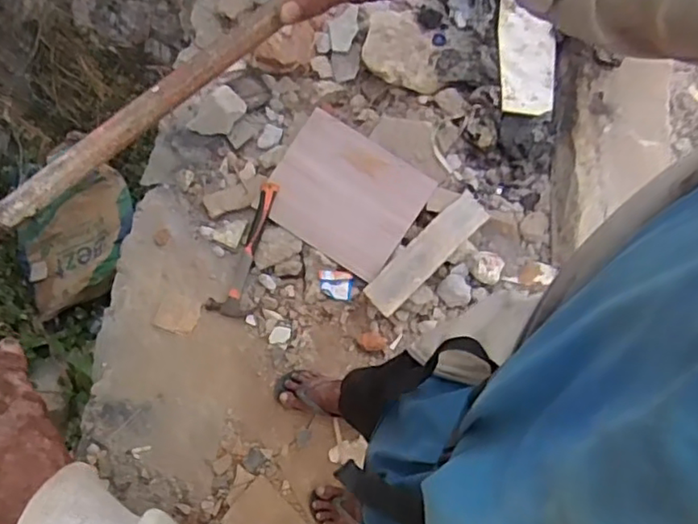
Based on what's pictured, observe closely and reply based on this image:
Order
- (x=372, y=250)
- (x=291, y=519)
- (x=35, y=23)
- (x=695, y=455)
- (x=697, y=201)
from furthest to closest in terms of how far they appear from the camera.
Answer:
(x=35, y=23) → (x=372, y=250) → (x=291, y=519) → (x=697, y=201) → (x=695, y=455)

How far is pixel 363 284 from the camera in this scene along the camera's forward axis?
60.27 inches

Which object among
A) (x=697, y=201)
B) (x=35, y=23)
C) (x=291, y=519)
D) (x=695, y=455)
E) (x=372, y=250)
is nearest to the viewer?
(x=695, y=455)

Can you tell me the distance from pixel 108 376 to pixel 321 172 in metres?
0.709

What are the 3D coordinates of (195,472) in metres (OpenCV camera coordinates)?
(-0.349, 0.478, 1.317)

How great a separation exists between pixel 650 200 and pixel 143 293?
131.8 centimetres

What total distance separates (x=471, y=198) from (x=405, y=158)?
0.609ft

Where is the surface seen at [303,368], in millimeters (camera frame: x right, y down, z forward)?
(-115, 260, 1465)

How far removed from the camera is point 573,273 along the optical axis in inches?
14.35

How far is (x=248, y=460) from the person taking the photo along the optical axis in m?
1.349

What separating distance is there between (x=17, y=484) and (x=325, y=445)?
1133 mm

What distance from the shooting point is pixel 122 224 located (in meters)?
1.803

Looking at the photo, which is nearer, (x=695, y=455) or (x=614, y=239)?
(x=695, y=455)

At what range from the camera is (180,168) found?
5.229 ft

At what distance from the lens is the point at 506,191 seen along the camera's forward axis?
162.3 cm

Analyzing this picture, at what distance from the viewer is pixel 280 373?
57.37 inches

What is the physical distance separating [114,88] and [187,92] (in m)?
1.795

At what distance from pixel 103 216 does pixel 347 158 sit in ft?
2.598

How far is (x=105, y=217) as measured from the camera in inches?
72.01

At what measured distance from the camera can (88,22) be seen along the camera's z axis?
7.054 ft

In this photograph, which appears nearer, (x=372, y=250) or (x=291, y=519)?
(x=291, y=519)

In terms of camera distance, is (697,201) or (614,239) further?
(614,239)

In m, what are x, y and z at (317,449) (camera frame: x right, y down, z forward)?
(-0.077, 0.436, 1.389)
